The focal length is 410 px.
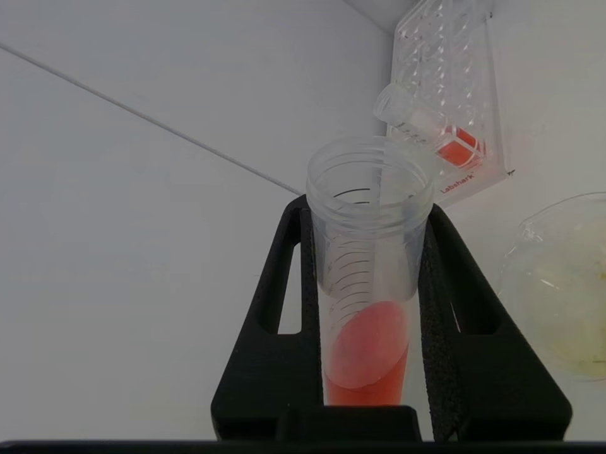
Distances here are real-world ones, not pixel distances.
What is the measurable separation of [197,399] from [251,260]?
0.130 m

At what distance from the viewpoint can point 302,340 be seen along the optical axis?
0.256ft

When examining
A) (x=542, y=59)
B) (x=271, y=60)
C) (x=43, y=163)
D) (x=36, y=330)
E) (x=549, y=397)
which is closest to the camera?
(x=549, y=397)

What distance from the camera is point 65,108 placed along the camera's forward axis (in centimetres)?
34.8

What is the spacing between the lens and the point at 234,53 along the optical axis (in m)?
0.468

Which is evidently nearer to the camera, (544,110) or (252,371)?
(252,371)

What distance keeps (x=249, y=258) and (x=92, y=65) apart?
0.223 metres

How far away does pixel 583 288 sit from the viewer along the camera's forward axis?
0.235m

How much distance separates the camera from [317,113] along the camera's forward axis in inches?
20.25

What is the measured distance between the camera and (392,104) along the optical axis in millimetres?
328

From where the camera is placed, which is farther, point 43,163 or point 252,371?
point 43,163

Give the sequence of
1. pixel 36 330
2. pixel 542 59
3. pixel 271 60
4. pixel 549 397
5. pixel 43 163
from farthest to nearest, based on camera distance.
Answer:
pixel 271 60 → pixel 542 59 → pixel 43 163 → pixel 36 330 → pixel 549 397

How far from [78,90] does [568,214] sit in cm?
38.1

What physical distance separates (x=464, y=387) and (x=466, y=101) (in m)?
0.380

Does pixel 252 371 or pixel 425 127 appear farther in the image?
pixel 425 127

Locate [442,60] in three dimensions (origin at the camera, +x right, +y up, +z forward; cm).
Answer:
(14.9, 17.7, 42.0)

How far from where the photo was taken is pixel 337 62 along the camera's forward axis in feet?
1.860

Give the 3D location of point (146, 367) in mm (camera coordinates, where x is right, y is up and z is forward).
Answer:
(-118, -107, 316)

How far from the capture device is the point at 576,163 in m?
0.302

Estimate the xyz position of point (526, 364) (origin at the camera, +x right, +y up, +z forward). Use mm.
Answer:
(39, -24, 68)

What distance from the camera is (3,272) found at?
0.956ft

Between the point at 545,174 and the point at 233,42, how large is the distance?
14.18 inches

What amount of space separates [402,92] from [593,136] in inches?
5.92
